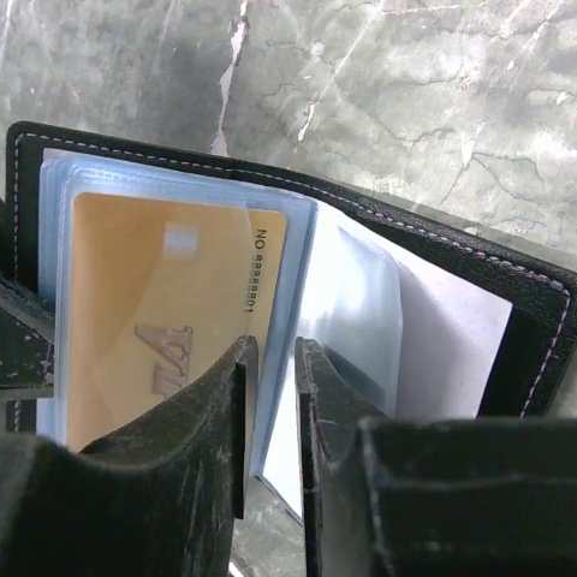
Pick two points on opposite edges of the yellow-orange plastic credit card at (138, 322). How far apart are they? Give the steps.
Physical size ≈ 5.3 cm
Edge pixels: (67, 320), (269, 327)
Size in pixels = √((269 − 67)² + (327 − 320)²) = 202 px
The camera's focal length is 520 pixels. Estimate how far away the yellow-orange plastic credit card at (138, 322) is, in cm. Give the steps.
Depth = focal length × physical size ÷ size in pixels = 520 × 5.3 ÷ 202 = 13.6 cm
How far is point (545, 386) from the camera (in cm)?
10.8
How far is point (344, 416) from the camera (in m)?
0.09
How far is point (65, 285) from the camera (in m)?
0.13
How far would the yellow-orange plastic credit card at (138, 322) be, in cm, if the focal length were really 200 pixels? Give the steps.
Depth = focal length × physical size ÷ size in pixels = 200 × 5.3 ÷ 202 = 5.2 cm
